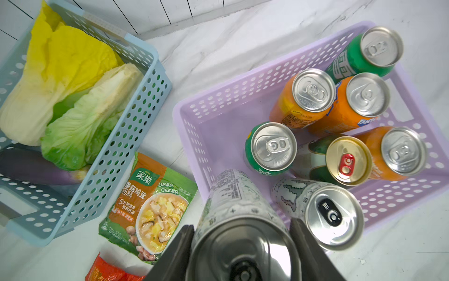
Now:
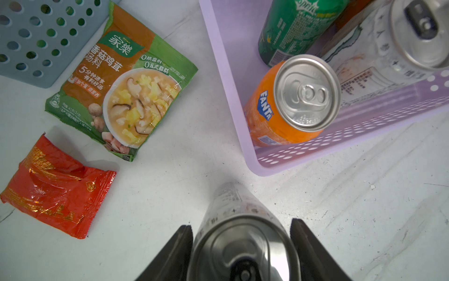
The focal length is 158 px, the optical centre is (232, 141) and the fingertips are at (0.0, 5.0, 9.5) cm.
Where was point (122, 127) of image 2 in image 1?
[150, 240]
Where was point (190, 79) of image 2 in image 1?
[194, 194]
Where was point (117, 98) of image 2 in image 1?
[144, 218]
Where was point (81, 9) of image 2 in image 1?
[118, 164]
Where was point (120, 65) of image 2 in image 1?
[144, 193]
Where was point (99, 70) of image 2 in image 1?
[132, 199]
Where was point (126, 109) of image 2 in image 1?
[151, 224]
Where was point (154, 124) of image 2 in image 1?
[172, 232]
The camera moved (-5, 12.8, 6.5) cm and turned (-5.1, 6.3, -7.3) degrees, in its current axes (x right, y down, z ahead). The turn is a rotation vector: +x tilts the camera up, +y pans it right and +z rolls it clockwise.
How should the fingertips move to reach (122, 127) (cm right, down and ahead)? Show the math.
Match in image 1: (150, 240)
Lens distortion: small, but non-square pixels can throw off triangulation
Estimated depth ≈ 19.4 cm
Right of the camera ≈ -13.5 cm
Down from the camera ≈ -1.5 cm
Offset = (right, down, depth) − fingertips = (-13.5, -1.5, 19.4) − (0.0, 5.0, 9.5) = (-13.5, -6.5, 9.9) cm
Between the fingers? no
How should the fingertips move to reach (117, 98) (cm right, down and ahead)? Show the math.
Match in image 1: (144, 218)
Lens distortion: small, but non-square pixels can throw off triangulation
Estimated depth ≈ 19.5 cm
Right of the camera ≈ -14.3 cm
Down from the camera ≈ -4.9 cm
Offset = (right, down, depth) − fingertips = (-14.3, -4.9, 19.5) − (0.0, 5.0, 9.5) = (-14.3, -9.9, 10.0) cm
Between the fingers? no
